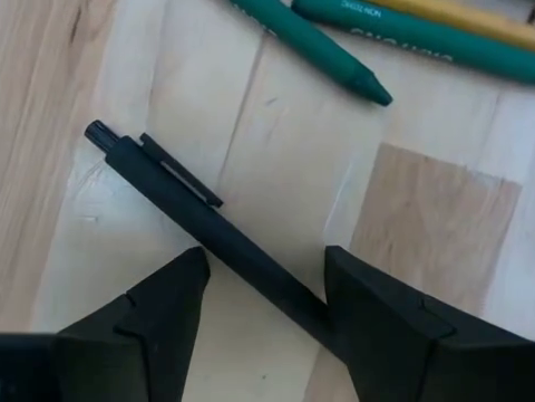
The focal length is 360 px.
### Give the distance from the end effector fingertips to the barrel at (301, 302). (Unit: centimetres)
2.0 centimetres

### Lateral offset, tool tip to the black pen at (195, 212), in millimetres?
19 millimetres left

